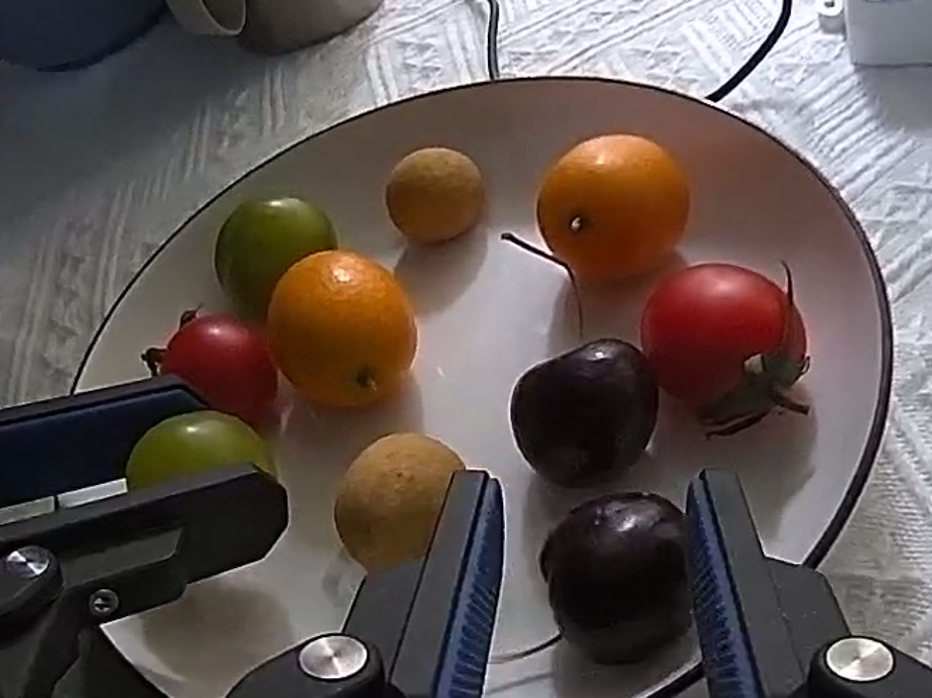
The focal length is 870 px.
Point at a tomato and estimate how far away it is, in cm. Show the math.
Position in the image: (725, 333)
Edges: (703, 264), (747, 426)
Apparent size = sqrt((747 - 703)^2 + (426 - 264)^2) = 168 px
Actual size: about 3.2 cm
Distance = focal length * actual size / apparent size = 870 * 3.2 / 168 = 16.6 cm
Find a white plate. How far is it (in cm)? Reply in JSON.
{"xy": [489, 308], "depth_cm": 20.6}
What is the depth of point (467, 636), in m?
0.088
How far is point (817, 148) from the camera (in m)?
0.235
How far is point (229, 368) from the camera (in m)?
0.178
